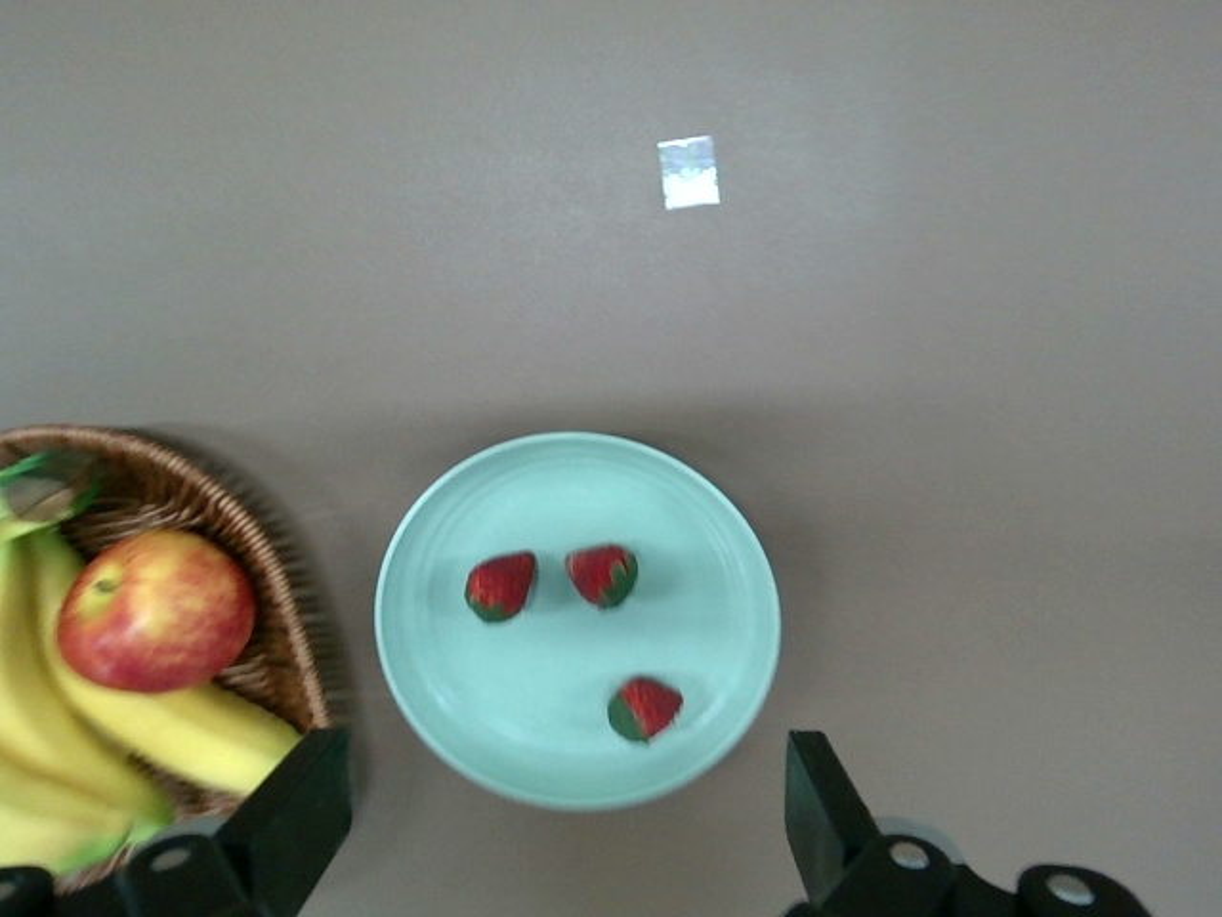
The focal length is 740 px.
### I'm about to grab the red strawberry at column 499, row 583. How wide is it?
I'd put it at 3.1cm.

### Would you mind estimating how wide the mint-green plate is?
I'd estimate 19.7cm.

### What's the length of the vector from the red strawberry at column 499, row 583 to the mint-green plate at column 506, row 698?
They're about 7.8cm apart.

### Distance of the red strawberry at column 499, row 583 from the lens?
Somewhere near 35.1cm.

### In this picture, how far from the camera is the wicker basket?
It's about 35.7cm away.

